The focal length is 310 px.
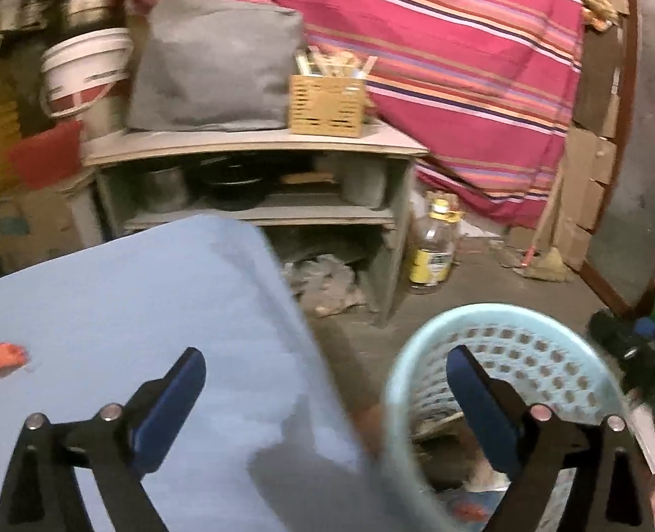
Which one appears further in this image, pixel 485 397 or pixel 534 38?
pixel 534 38

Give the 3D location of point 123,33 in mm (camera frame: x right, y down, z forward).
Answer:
(-588, -665, 548)

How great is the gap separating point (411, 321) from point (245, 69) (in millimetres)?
867

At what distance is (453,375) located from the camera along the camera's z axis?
0.331 feet

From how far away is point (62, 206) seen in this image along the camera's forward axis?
0.451 meters

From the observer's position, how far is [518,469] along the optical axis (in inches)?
2.09

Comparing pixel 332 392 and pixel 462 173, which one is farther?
pixel 462 173

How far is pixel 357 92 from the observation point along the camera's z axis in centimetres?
56.6

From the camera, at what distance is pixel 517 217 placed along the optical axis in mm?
1290

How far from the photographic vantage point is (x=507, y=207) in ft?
4.008

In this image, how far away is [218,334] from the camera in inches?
10.12

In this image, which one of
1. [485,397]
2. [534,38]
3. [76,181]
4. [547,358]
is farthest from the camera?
[534,38]

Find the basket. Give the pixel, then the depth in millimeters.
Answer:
(403, 381), 205 millimeters

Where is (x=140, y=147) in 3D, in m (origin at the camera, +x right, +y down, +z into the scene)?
(-0.408, -0.258, 0.551)

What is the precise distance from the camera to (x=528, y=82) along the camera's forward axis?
34.00 inches

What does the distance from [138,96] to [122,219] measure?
350 millimetres

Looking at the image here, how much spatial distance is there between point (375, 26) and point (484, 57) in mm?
413

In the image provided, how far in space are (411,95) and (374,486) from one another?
1.024 m
